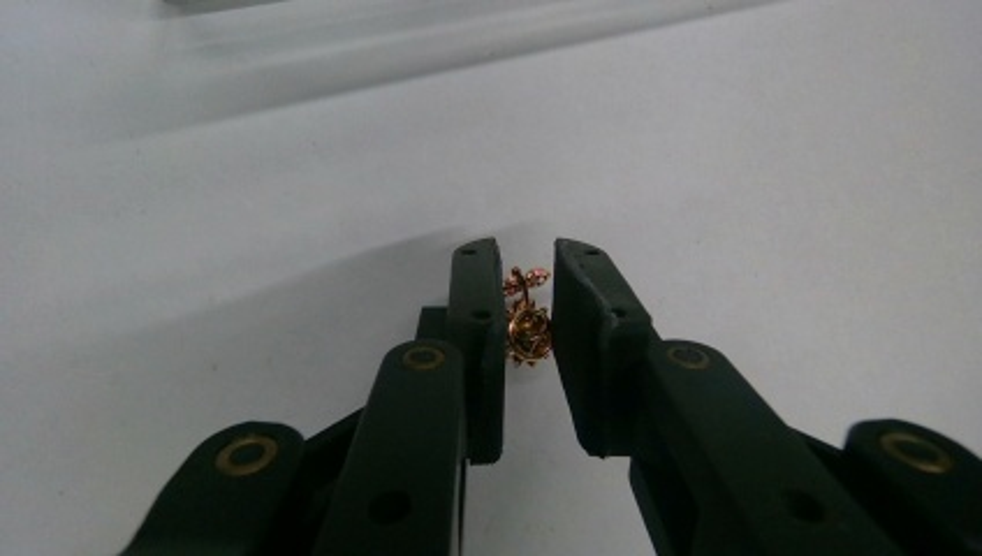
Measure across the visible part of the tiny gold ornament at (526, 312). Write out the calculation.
Real span ≈ 2.0 cm
Endpoints: (526, 272), (526, 364)
Apparent span = 364 - 272 = 92 px
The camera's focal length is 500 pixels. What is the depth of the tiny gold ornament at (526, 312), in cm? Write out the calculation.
Distance from the camera = focal length · real span / apparent span = 500 · 2.0 / 92 = 10.9 cm
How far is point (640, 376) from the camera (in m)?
0.08
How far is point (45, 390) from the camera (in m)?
0.10
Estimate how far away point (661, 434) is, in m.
0.07
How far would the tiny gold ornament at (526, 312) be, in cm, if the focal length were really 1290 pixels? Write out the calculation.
Distance from the camera = focal length · real span / apparent span = 1290 · 2.0 / 92 = 28.0 cm
